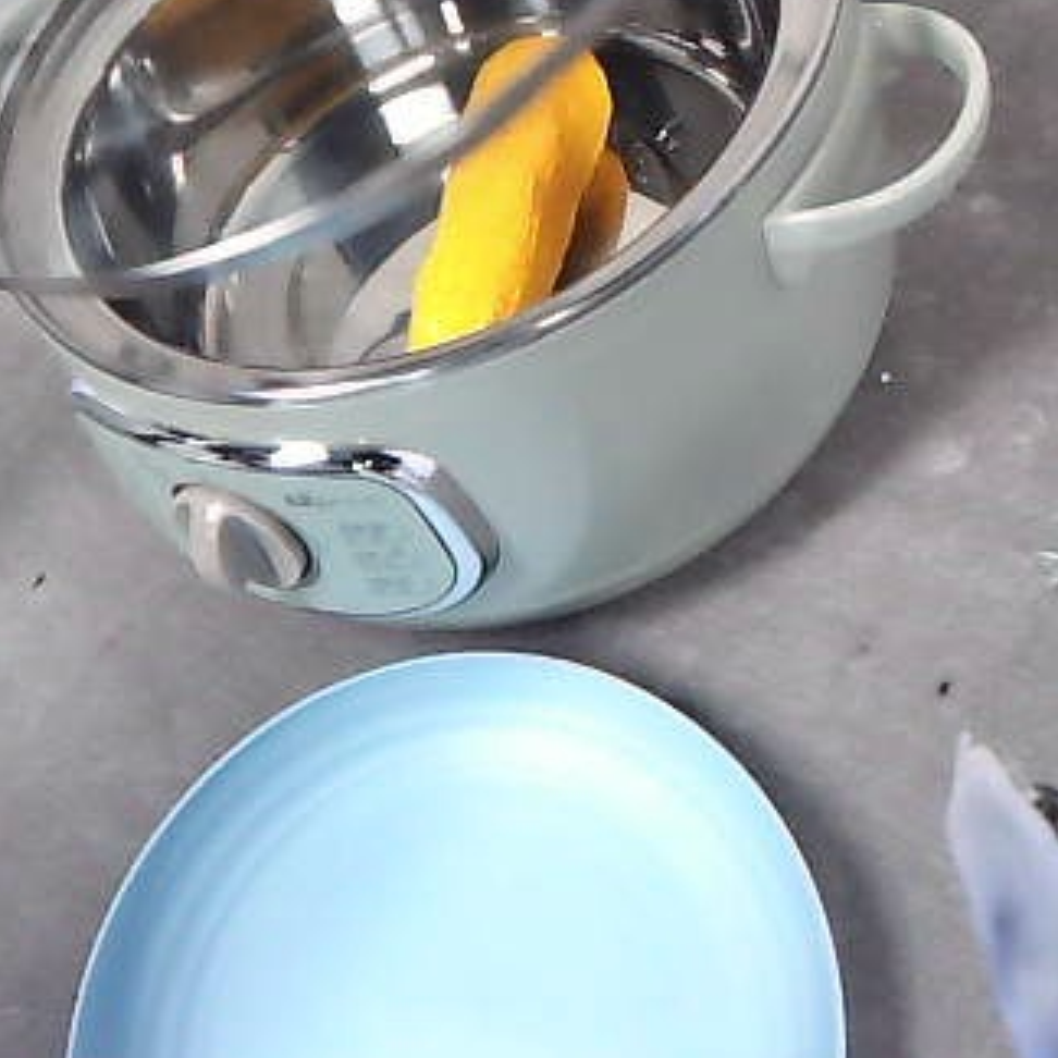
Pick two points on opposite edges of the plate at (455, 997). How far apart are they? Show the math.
Actual span ≈ 20.0 cm
Opposite edges: (83, 981), (840, 981)
Apparent span = 840 - 83 = 757 px
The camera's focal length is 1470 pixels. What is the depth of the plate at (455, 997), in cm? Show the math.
Depth = focal length × actual span / apparent span = 1470 × 20.0 / 757 = 38.8 cm
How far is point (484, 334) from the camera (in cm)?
32.6
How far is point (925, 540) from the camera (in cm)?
41.5
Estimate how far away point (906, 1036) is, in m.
0.35
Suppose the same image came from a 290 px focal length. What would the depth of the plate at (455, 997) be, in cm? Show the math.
Depth = focal length × actual span / apparent span = 290 × 20.0 / 757 = 7.7 cm
